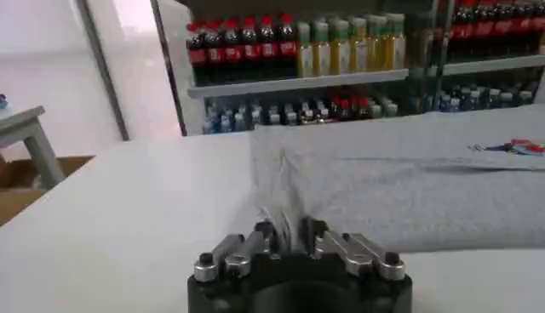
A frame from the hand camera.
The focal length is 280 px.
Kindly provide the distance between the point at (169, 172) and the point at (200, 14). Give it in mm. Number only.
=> 1241
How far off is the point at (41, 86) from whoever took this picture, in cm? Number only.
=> 177.1
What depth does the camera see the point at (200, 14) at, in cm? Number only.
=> 133.3
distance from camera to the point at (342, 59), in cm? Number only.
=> 111.3
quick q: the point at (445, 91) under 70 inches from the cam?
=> yes
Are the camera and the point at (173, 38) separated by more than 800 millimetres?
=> yes
